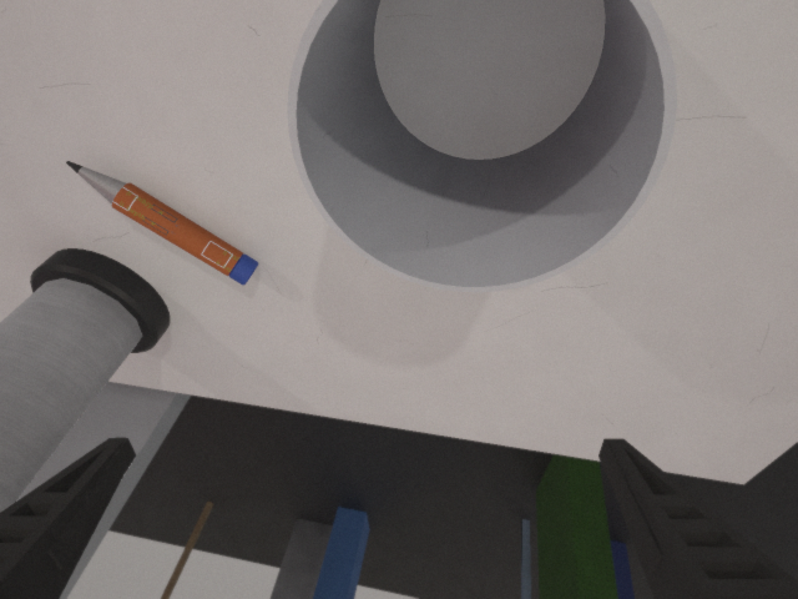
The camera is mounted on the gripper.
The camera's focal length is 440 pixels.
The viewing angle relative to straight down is 46 deg.
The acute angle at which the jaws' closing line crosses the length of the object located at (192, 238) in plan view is 37 deg.
